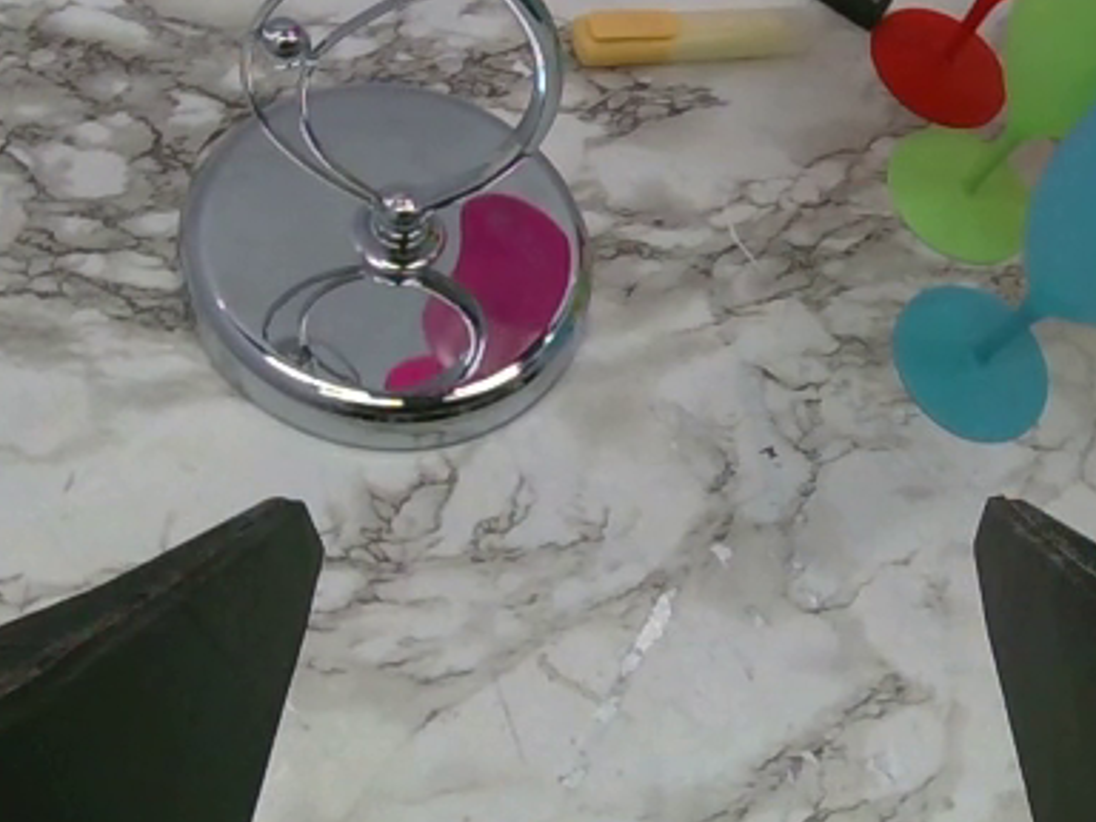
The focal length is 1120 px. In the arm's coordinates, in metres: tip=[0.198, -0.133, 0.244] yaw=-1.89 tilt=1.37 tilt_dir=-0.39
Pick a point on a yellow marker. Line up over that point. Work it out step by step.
Yellow marker: at (609, 38)
Where the gripper would land: (441, 782)
Error right in the picture ≈ 0.038 m
Error up in the picture ≈ 0.302 m
Picture right, in the arm's axes = (cos(yaw), sin(yaw)) = (cos(-1.89), sin(-1.89)) = (-0.314, -0.949)
Picture up, in the arm's axes = (-sin(yaw), cos(yaw)) = (0.949, -0.314)
Move = error right × picture right + error up × picture up = 0.038 × (-0.314, -0.949) + 0.302 × (0.949, -0.314) = (0.275, -0.131) m
New position = tip + move = (0.198, -0.133) + (0.275, -0.131) = (0.473, -0.264) m
Length of the move = √(0.275² + (-0.131)²) = 0.305 m
Lined up before the move (within 0.02 m)? 0.305 ≥ 0.02, so no
